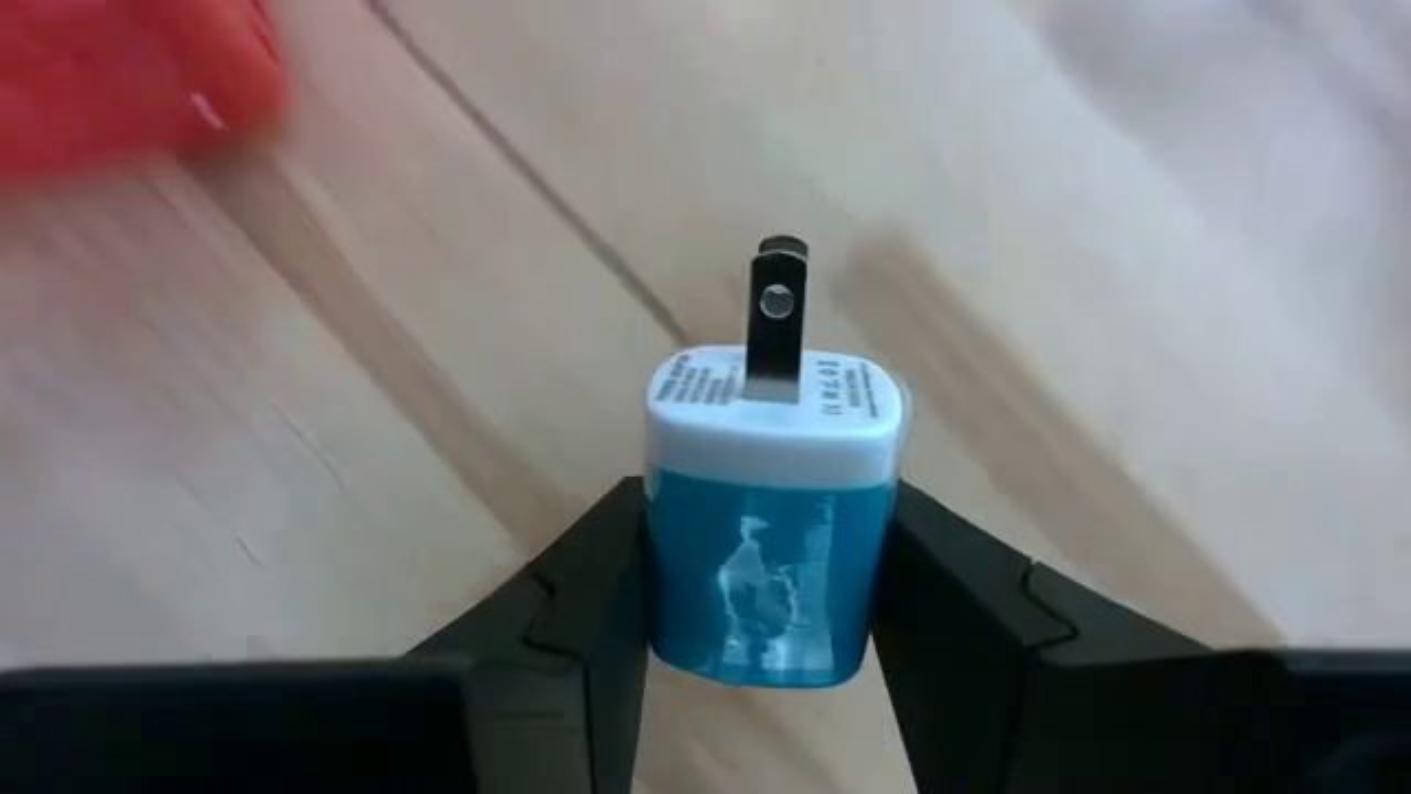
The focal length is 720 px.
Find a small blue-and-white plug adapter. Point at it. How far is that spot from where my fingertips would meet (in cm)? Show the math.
Where the fingertips would meet: at (772, 513), depth ≈ 10.9 cm
Small blue-and-white plug adapter: at (770, 530), depth ≈ 8.1 cm
Ahead = object depth − fingertip depth = 8.1 − 10.9 = -2.8 cm
Right of the fingertips ≈ -0.3 cm
Down from the fingertips ≈ -0.3 cm
Total distance = √(ahead² + right² + down²) = √((-2.8)² + (-0.3)² + (-0.3)²) = 2.8 cm
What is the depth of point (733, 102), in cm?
13.1
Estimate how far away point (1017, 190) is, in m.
0.131
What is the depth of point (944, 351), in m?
0.129
